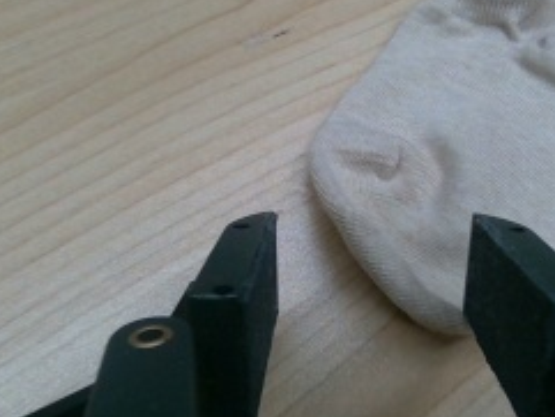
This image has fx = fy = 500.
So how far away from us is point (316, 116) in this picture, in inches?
5.9 inches

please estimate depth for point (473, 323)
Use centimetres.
9.9 centimetres

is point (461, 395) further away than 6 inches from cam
No

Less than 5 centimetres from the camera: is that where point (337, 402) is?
No

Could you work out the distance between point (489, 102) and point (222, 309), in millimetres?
110 millimetres

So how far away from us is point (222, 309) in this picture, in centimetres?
7.2 centimetres

